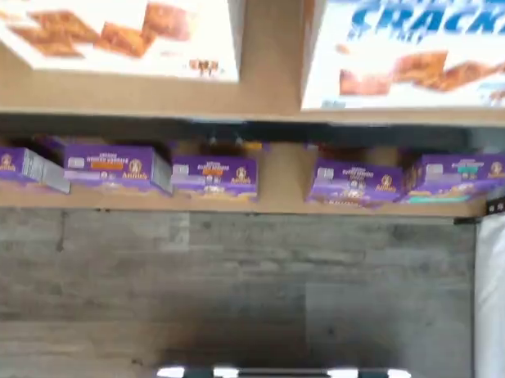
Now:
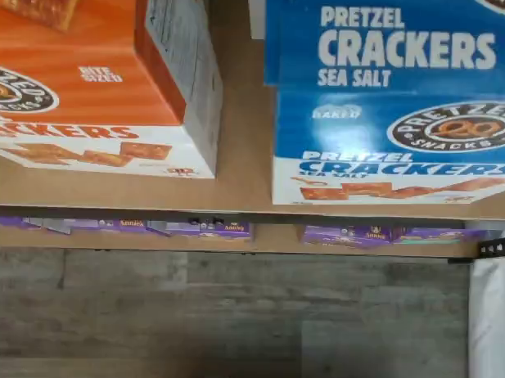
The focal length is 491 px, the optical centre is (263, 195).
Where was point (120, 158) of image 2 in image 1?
[142, 38]
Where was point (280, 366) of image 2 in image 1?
[284, 328]
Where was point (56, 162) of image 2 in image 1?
[70, 52]
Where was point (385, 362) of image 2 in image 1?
[391, 324]
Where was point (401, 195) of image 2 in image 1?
[449, 82]
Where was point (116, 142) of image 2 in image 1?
[142, 4]
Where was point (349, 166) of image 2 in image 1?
[411, 15]
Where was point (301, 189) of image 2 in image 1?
[341, 73]
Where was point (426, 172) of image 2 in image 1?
[491, 28]
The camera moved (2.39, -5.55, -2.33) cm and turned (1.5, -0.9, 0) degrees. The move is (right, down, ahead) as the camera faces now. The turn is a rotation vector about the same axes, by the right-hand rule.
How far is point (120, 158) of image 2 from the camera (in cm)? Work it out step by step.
Match in image 1: (142, 38)
Lens distortion: small
Corrected for the turn = (142, 38) rotated by (-1.5, 0.9, 0) degrees = (151, 53)
Shift in y = 53 - 158 = -105 px
Pixels from centre = 53 - 195 = -142 px
Depth = (focal length × move down - pixels from centre × move ahead) / shift = (491 × (-5.55) - (-142) × (-2.33)) / (-105) = (-2725.05 - 330.86) / (-105) = -3055.91 / (-105) = 29.1 cm
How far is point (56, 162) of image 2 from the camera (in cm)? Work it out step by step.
Match in image 1: (70, 52)
Lens distortion: small
Corrected for the turn = (70, 52) rotated by (-1.5, 0.9, 0) degrees = (80, 67)
Shift in y = 67 - 162 = -95 px
Pixels from centre = 67 - 195 = -128 px
Depth = (focal length × move down - pixels from centre × move ahead) / shift = (491 × (-5.55) - (-128) × (-2.33)) / (-95) = (-2725.05 - 298.24) / (-95) = -3023.29 / (-95) = 31.8 cm
